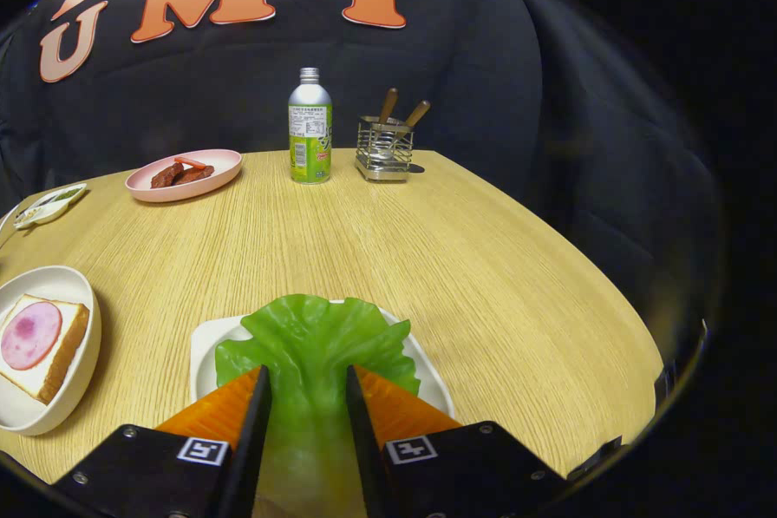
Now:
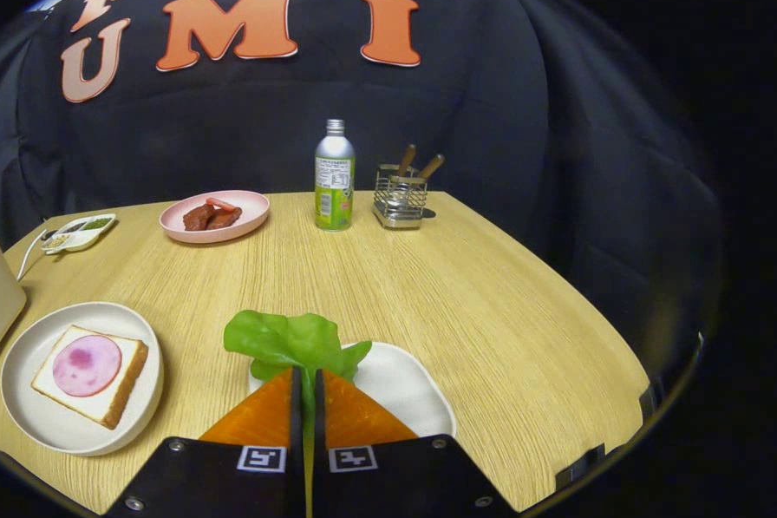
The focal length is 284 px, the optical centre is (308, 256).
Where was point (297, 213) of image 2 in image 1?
[272, 168]
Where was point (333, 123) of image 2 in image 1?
[307, 71]
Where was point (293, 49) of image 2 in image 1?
[270, 12]
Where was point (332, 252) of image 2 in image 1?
[307, 204]
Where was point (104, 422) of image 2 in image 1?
[39, 396]
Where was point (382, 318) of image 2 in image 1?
[361, 273]
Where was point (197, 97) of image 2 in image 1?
[170, 62]
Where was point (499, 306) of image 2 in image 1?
[499, 264]
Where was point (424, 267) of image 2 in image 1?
[411, 220]
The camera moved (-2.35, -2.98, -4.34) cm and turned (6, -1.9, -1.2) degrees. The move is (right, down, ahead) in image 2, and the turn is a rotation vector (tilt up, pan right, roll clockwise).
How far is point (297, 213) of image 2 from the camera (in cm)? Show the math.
Match in image 1: (272, 168)
Lens distortion: too large to triangulate
Depth ≈ 54.6 cm
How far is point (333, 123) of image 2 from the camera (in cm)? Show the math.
Match in image 1: (307, 71)
Lens distortion: too large to triangulate
Depth ≈ 38.2 cm
